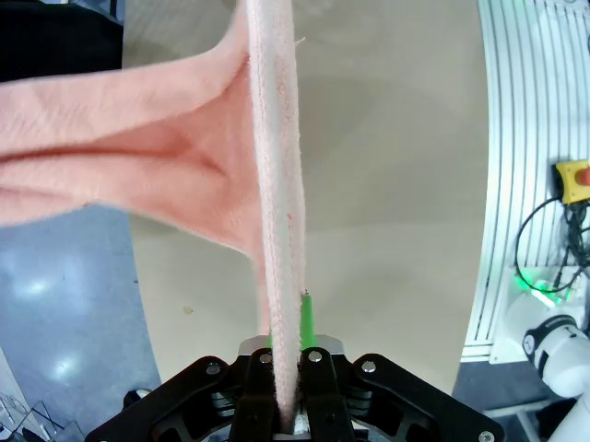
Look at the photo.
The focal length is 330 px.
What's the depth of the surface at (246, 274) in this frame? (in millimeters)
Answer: Roughly 541 millimeters
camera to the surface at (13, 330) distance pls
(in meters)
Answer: Roughly 2.000 meters
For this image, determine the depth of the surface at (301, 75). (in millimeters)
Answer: Roughly 454 millimeters
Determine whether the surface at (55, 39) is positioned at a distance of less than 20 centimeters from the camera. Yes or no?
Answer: No
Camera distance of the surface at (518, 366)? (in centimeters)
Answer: Roughly 147.4 centimeters
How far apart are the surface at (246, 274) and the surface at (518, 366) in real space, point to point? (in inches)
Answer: Roughly 70.5 inches
